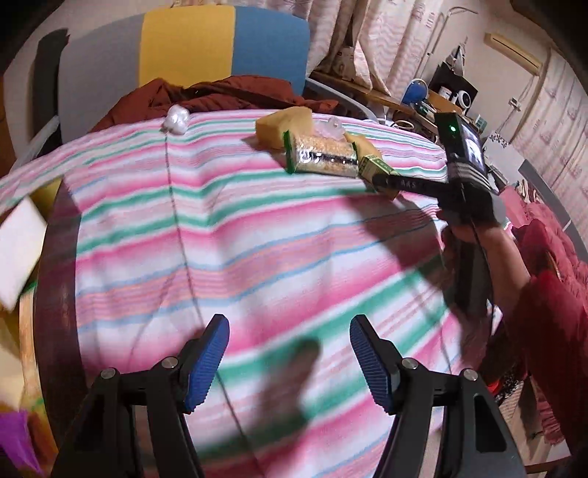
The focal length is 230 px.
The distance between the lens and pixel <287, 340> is 14 cm.
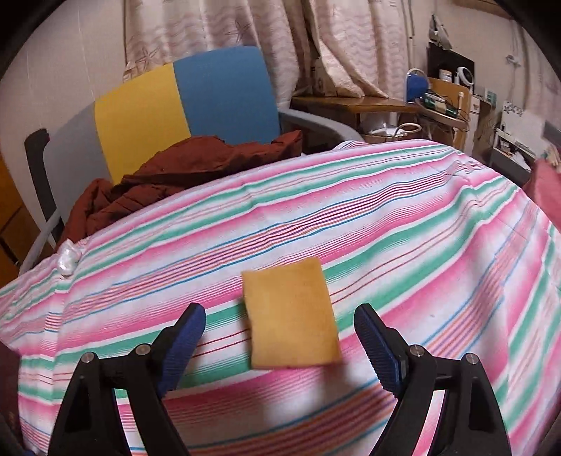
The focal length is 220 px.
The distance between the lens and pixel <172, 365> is 7 cm.
